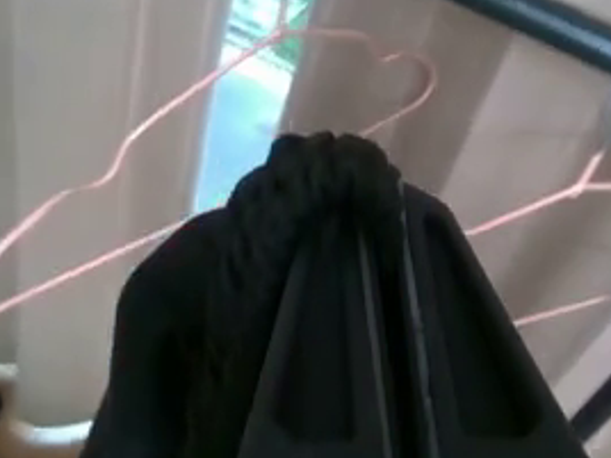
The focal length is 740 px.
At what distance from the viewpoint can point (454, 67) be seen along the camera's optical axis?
61.7 centimetres

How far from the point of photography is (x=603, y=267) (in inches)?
25.74

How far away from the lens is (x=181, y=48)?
2.428 feet

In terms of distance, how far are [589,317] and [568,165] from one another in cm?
15.6

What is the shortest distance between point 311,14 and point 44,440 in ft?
3.541

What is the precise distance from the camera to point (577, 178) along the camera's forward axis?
632mm

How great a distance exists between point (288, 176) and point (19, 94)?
0.820 meters

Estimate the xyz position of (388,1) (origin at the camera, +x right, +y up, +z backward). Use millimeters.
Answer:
(69, 188, -613)

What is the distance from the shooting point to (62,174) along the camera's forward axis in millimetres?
945

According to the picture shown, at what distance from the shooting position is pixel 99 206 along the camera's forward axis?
0.991 meters

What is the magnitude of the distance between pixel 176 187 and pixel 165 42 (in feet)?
0.549

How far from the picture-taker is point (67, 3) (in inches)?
30.32

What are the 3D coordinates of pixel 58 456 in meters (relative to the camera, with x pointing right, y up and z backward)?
(-0.459, -0.425, -1.378)

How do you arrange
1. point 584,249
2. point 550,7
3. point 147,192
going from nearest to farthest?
point 550,7 → point 584,249 → point 147,192

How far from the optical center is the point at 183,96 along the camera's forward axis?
2.484ft

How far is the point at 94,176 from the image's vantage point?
0.952m

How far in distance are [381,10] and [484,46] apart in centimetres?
9.2

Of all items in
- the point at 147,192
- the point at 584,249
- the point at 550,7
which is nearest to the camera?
the point at 550,7

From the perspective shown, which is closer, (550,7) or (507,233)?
(550,7)

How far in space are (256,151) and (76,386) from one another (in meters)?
0.709

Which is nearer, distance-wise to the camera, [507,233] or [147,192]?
[507,233]

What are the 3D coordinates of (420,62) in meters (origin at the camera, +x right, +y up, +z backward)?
(0.100, 0.144, -0.642)
